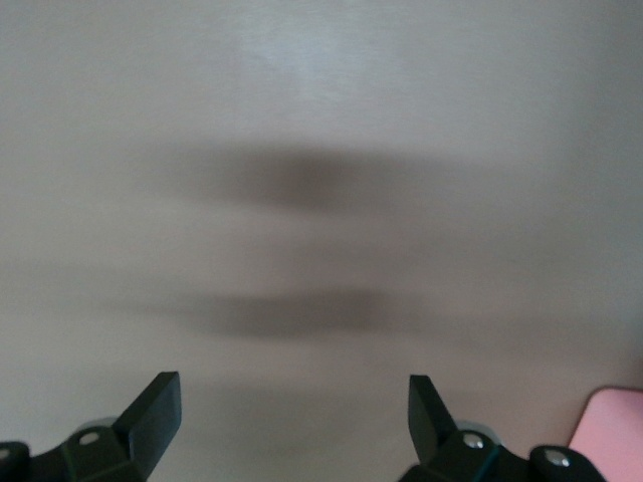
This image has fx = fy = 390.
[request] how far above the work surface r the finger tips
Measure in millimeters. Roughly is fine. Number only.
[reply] 83
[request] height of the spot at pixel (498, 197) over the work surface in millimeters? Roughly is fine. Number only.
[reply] 0
